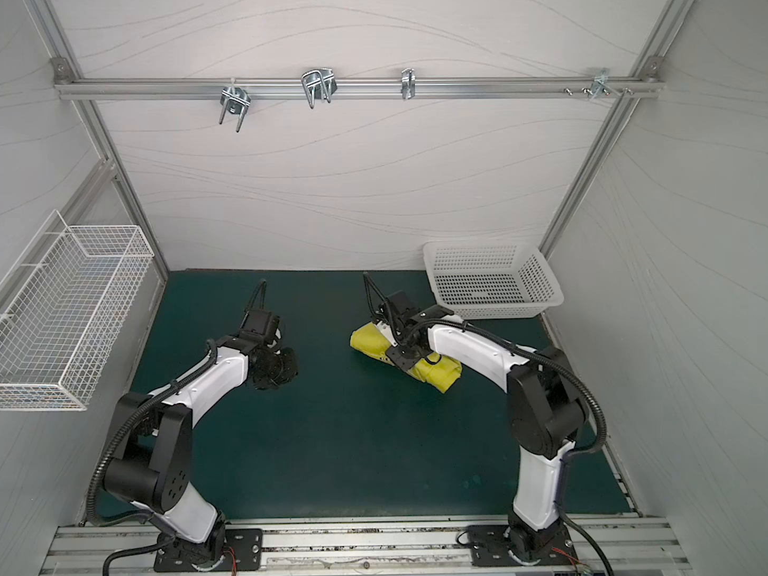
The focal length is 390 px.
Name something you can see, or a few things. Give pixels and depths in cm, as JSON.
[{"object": "white plastic perforated basket", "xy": [500, 279], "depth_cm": 122.1}, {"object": "horizontal aluminium top rail", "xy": [302, 89], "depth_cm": 68.5}, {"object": "aluminium base rail", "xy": [301, 545], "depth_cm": 76.4}]
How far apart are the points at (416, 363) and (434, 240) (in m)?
0.473
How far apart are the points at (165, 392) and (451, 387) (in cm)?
59.5
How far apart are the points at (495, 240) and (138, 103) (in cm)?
100.4
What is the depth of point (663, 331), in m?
0.786
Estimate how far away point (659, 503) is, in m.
0.810
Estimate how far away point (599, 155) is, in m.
0.936
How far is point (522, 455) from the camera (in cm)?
58.0
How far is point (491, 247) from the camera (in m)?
1.195
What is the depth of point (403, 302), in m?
0.777
